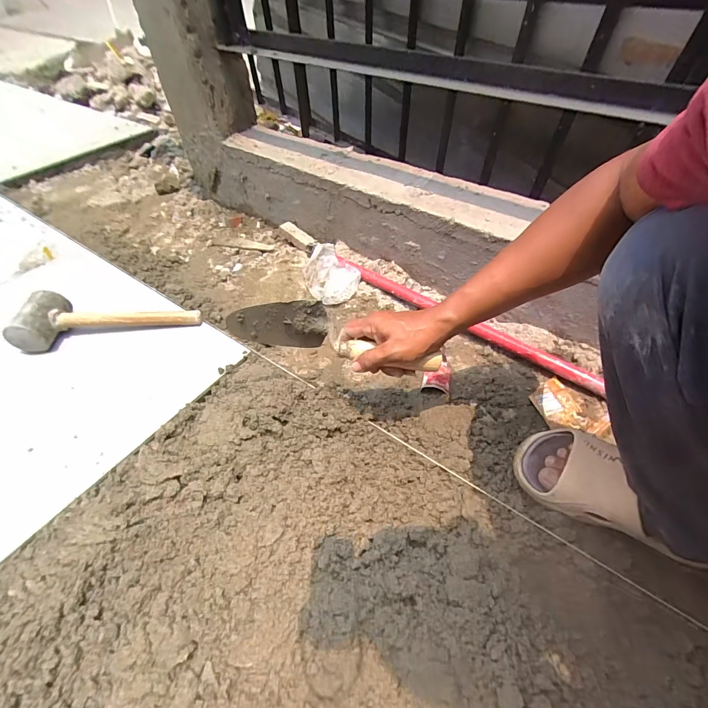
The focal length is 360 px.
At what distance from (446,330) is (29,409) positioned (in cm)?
62.2

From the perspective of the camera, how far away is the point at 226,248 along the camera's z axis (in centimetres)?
85.7

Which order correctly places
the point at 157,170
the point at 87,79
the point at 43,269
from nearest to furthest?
the point at 43,269 → the point at 157,170 → the point at 87,79

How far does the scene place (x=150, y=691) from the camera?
0.349m

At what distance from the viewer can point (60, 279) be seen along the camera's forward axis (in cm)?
73.6

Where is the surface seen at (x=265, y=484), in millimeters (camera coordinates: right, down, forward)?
(-121, 178, 497)

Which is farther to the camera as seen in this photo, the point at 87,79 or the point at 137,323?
the point at 87,79

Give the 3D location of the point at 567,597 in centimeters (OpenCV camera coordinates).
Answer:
(24.6, 28.0, 41.8)

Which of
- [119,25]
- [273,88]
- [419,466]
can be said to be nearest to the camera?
[419,466]

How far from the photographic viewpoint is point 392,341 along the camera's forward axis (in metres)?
0.420

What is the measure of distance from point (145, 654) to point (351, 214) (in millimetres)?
721

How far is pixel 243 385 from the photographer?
22.88 inches

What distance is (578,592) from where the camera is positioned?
42.1cm

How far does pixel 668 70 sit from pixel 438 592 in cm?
94.9

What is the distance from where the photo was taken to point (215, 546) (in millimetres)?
442

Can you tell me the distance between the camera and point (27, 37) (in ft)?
5.051

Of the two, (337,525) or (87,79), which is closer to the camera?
(337,525)

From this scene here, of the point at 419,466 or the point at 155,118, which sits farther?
the point at 155,118

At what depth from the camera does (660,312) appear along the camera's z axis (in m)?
0.238

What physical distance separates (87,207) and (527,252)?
1.110 metres

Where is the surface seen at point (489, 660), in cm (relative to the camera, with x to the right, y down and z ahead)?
(13.1, 29.6, 35.1)

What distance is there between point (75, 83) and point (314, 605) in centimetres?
178.7

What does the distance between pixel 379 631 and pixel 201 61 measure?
910mm
